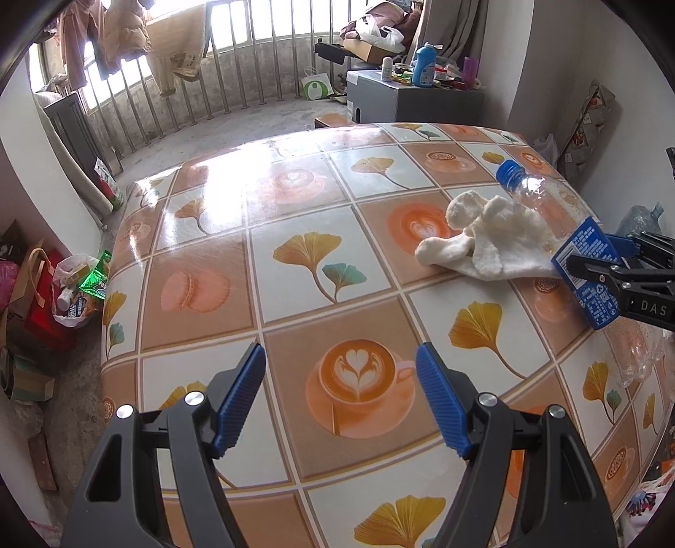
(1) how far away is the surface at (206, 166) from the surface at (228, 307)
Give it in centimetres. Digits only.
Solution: 22.3
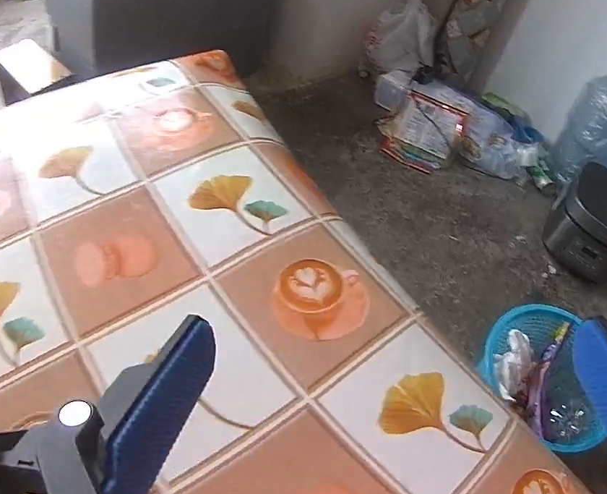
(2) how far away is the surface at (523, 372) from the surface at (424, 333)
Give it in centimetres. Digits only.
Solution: 40.4
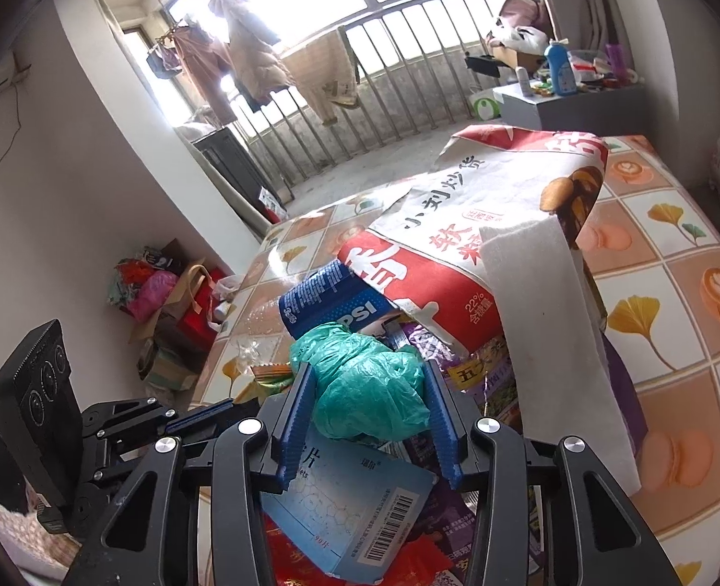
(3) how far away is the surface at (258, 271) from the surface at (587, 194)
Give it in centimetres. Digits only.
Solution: 47.5
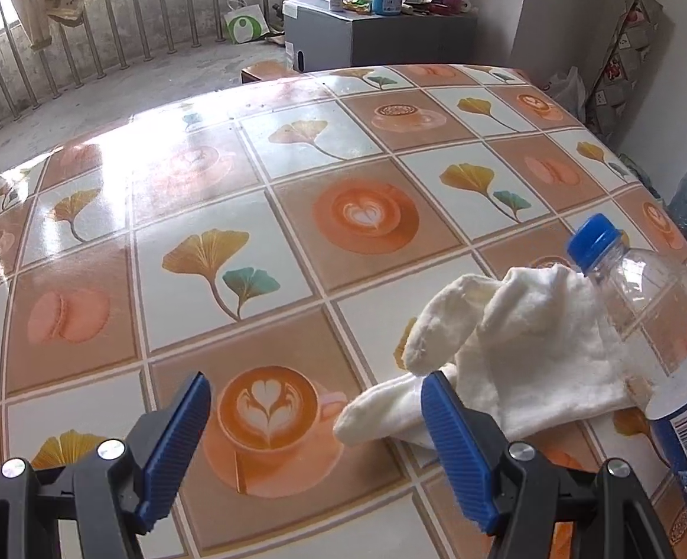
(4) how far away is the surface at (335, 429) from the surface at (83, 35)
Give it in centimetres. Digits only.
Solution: 230.9
